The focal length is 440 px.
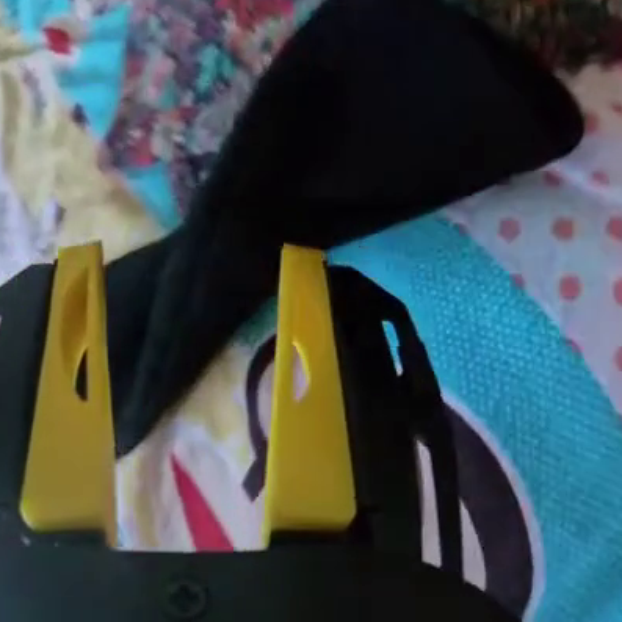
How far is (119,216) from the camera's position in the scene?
0.317m

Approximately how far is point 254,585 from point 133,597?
0.049 feet

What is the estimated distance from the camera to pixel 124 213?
31.6 cm

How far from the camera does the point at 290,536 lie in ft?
0.212

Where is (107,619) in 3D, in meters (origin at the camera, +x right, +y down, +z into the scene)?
(-0.021, 0.038, 0.042)

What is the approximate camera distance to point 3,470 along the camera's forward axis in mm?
57

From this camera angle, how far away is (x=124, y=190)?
320 millimetres

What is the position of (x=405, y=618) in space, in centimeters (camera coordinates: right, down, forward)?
(1.5, 4.0, 5.2)

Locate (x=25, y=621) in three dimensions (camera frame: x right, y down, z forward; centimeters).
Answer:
(-3.1, 3.9, 3.8)

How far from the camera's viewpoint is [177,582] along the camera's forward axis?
0.158 feet

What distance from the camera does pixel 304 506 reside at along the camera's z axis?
2.63 inches

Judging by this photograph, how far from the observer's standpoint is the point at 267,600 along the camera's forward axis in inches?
1.93

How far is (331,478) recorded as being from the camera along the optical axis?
0.071 metres
